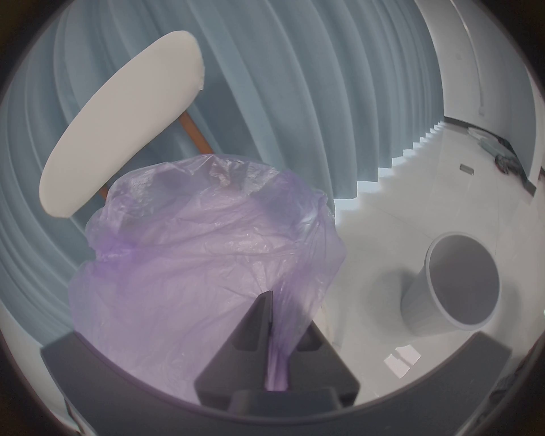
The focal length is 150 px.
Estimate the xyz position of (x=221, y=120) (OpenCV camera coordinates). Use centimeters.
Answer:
(-13.5, -25.8, 33.2)

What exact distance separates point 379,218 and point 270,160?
0.554 meters

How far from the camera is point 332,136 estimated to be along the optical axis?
50.7cm

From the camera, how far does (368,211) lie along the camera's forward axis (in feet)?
2.093

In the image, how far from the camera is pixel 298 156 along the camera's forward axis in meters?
0.489

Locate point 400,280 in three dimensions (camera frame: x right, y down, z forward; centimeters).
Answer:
(44.2, 21.4, 38.1)

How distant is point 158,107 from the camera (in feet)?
0.570

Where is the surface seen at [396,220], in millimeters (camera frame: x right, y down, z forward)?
(556, 10, 539)

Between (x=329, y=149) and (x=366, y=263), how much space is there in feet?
1.546

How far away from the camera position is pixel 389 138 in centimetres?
63.6

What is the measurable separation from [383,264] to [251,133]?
60.8 centimetres

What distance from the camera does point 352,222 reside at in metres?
0.634

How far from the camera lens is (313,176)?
533mm

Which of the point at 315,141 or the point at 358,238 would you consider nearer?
the point at 315,141

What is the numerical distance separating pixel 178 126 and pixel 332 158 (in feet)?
1.848

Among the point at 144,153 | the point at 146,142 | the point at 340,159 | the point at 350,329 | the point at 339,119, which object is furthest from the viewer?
the point at 340,159

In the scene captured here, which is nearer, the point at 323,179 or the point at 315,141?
the point at 315,141

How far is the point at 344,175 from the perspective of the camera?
0.612 meters

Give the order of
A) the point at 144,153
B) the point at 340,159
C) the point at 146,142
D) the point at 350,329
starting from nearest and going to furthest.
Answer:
the point at 146,142
the point at 144,153
the point at 350,329
the point at 340,159

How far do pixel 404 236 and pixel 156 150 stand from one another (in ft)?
2.987

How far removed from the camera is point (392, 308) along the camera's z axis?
1.098 feet

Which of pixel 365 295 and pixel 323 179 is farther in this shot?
pixel 323 179

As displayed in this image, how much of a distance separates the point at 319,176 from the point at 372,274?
410mm
